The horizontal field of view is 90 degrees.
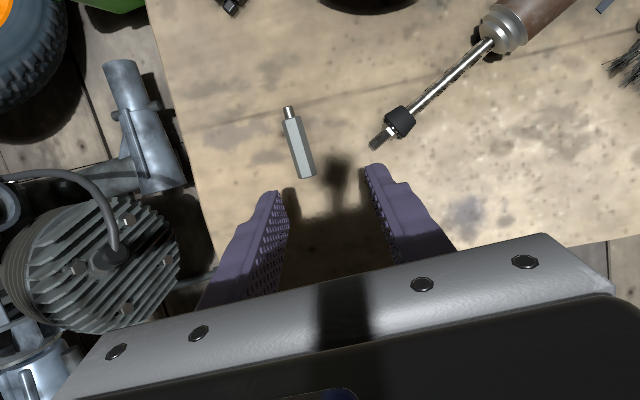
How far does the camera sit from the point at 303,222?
27.1 centimetres

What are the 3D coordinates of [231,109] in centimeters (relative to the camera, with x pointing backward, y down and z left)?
(-25.4, -7.2, 7.1)

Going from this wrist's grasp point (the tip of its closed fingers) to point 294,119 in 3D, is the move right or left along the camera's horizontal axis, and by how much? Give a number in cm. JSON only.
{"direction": "left", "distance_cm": 2.3}

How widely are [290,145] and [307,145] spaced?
1.3cm

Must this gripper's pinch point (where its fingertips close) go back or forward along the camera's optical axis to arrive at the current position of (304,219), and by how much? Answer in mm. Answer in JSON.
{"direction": "forward", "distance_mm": 84}

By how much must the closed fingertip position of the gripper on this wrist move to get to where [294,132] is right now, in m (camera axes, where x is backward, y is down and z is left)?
(-0.056, -0.049, 0.023)

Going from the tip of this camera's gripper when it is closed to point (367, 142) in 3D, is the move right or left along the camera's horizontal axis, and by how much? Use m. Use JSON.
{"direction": "right", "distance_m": 0.035}

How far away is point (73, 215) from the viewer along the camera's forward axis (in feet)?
1.007

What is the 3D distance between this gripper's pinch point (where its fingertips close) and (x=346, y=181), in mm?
79

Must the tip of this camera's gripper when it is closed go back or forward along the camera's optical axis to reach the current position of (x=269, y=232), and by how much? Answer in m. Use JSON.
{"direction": "back", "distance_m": 0.042}

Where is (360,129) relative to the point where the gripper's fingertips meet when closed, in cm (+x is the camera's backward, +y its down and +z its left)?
(-6.6, -5.4, -2.9)

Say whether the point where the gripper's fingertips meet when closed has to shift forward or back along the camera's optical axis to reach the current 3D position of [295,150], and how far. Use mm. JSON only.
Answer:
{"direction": "forward", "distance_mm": 59}

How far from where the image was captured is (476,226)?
10.38 inches

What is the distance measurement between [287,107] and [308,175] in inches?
2.11

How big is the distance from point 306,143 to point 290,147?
0.013 metres

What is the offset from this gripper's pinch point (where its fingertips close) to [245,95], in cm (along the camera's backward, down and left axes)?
(-6.5, -8.0, 6.2)

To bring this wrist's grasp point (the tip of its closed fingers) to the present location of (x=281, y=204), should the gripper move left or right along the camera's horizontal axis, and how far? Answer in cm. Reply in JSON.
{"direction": "left", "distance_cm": 2.6}

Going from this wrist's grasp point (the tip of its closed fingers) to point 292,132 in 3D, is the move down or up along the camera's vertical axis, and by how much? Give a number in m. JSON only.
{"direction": "up", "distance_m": 0.049}

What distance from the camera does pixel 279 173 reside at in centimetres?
26.3

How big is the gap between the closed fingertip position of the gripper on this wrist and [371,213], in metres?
0.091
